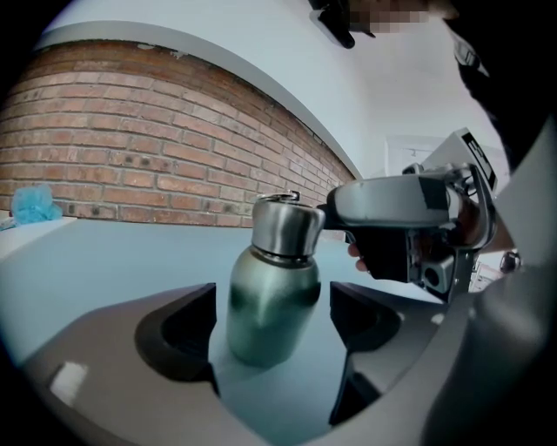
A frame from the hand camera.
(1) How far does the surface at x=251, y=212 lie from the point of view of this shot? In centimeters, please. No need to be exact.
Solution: 61 cm.
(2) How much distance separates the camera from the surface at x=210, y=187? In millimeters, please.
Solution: 467 mm.
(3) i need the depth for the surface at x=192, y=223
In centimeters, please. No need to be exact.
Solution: 45 cm.
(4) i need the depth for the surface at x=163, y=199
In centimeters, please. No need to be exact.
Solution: 36 cm.
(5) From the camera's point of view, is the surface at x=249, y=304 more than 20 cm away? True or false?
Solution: False.
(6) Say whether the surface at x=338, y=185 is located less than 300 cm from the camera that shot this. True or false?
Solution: True.
